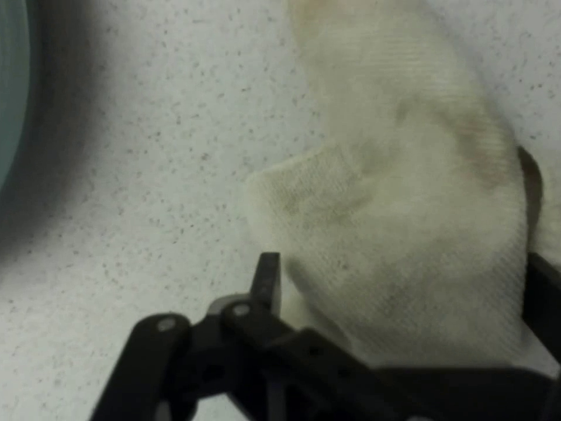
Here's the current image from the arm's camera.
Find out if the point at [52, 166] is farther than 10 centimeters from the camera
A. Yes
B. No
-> A.
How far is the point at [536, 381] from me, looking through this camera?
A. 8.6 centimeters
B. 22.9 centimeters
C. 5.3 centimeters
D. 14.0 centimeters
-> A.
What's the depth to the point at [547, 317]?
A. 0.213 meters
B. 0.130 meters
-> B.
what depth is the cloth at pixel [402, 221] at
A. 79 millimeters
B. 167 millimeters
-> B.
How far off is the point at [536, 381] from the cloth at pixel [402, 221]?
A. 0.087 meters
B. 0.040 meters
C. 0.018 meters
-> A.
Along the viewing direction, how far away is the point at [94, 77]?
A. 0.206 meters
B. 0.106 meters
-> A.
